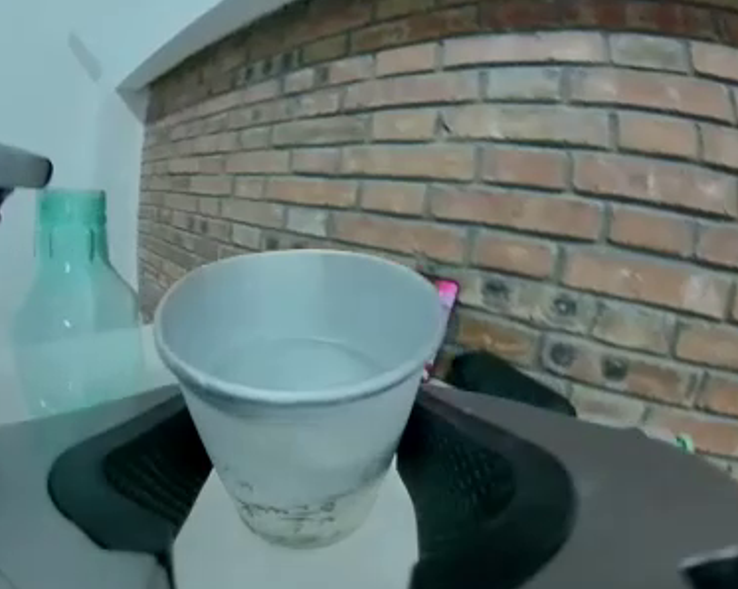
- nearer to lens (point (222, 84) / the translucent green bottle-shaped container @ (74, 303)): the translucent green bottle-shaped container @ (74, 303)
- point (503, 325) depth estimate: 0.43 m
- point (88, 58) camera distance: 0.62 m
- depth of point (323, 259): 0.10 m
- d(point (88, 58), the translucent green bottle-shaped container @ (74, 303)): 1.38 m
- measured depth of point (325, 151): 0.51 m
